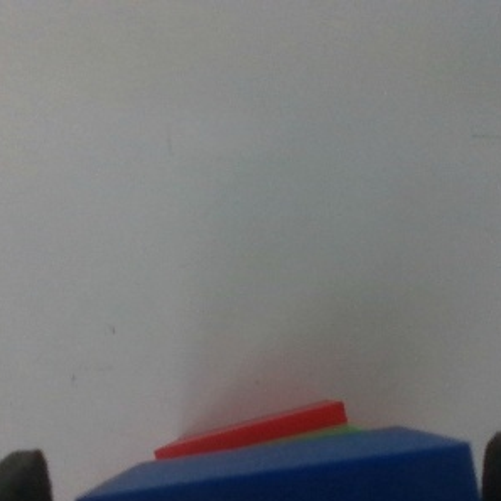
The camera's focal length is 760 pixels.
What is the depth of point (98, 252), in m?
0.253
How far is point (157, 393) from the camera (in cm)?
24.7
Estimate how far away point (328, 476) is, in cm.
9.5
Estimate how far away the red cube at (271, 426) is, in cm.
24.2
